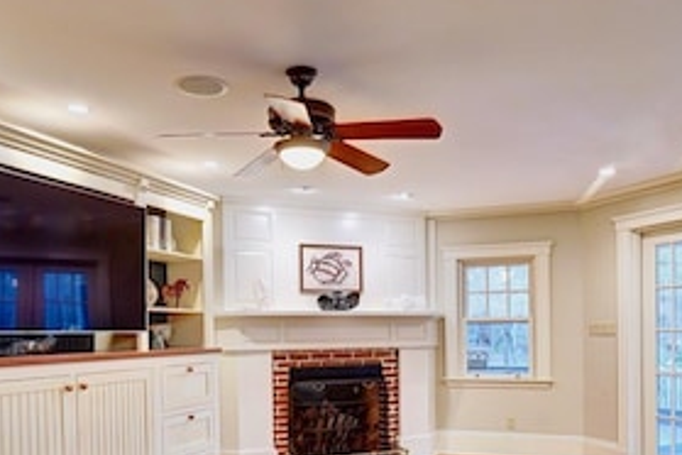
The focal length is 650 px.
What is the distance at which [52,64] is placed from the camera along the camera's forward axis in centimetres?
296

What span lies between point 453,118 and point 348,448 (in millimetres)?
3201

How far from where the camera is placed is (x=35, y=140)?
3420 mm

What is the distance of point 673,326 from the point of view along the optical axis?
17.2 feet

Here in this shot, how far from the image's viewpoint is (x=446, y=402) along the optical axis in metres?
6.06

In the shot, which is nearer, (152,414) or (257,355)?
(152,414)

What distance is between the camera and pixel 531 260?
6105 millimetres

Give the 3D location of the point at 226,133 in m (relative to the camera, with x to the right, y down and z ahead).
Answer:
(-0.62, -0.48, 3.62)

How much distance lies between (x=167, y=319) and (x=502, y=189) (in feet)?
9.38

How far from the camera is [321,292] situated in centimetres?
578

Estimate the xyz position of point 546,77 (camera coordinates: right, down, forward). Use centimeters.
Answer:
(94, -66, 312)

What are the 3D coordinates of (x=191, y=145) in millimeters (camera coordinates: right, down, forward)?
(-922, -474, 4160)

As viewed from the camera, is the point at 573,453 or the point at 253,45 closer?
the point at 253,45

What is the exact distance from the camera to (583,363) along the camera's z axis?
577 centimetres

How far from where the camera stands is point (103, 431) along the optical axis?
3.41 m

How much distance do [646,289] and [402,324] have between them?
2.08 m

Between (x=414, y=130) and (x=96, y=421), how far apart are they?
7.36ft

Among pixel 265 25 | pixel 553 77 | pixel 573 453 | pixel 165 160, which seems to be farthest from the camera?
pixel 573 453

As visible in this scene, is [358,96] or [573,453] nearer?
[358,96]

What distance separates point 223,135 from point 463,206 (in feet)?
9.87

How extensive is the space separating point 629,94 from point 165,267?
3288mm

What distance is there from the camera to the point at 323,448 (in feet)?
17.9

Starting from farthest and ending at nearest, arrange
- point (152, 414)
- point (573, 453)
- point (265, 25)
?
point (573, 453) > point (152, 414) > point (265, 25)
